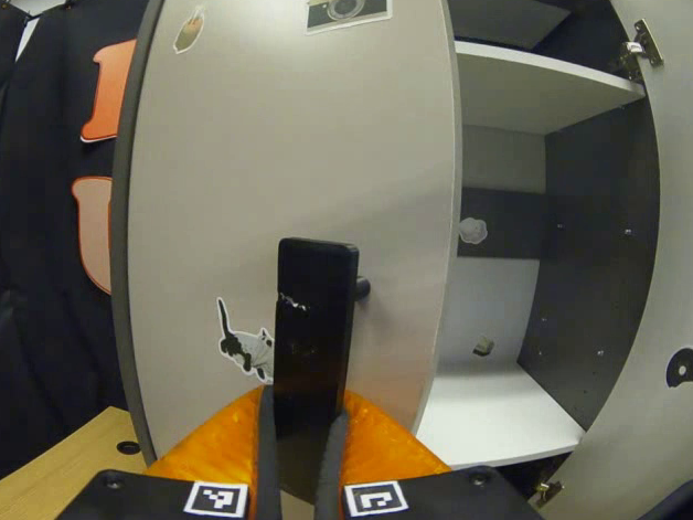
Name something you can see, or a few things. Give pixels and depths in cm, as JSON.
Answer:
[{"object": "shelves", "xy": [535, 83], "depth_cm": 28.2}]

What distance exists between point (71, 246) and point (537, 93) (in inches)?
35.55

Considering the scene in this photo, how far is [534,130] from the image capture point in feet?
1.48

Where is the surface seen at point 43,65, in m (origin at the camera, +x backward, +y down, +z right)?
(-0.519, -0.562, -0.768)

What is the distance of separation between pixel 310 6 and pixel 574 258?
463 millimetres

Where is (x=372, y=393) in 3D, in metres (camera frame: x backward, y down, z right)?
(-0.148, 0.068, 0.013)

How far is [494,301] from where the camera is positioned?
1.776ft

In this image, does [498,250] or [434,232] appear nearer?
[434,232]

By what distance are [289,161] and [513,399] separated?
45.4 centimetres

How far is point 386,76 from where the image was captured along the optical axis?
13.2 centimetres

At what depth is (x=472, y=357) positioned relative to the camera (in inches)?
21.93

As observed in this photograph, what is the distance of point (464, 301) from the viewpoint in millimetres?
545

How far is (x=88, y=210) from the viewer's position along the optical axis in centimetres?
59.5

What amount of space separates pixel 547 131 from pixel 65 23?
1.22m

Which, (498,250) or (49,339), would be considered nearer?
(498,250)

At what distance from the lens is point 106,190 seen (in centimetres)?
58.4

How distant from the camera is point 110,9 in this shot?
1.780ft

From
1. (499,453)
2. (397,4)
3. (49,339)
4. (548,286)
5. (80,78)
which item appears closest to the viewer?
(397,4)
